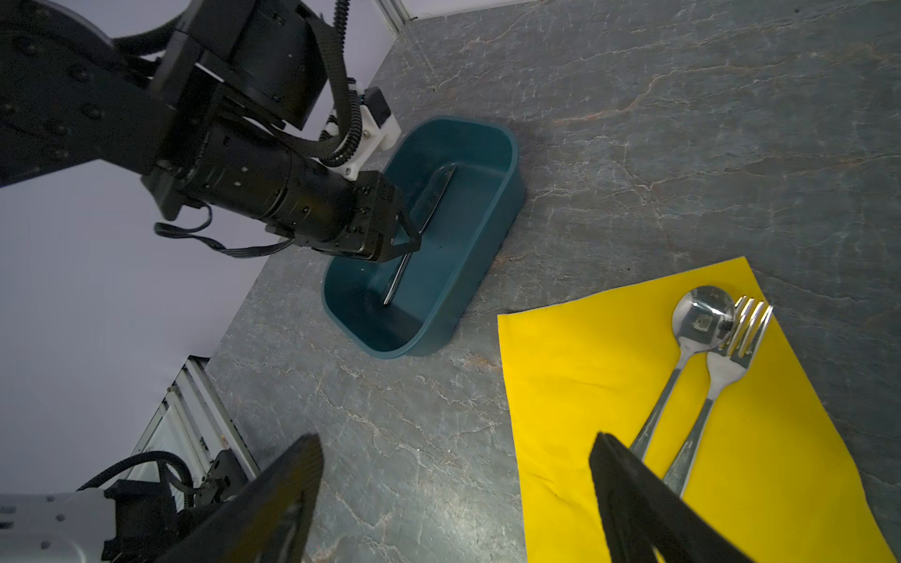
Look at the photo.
Pretend the robot grabs the yellow paper napkin near (589, 354) and brings it to the fork near (730, 358). Does the gripper carry it left or right in the frame?
A. right B. left
A
Determine whether the spoon near (705, 309) must move left or right to become horizontally centred in the image.
A. right B. left
B
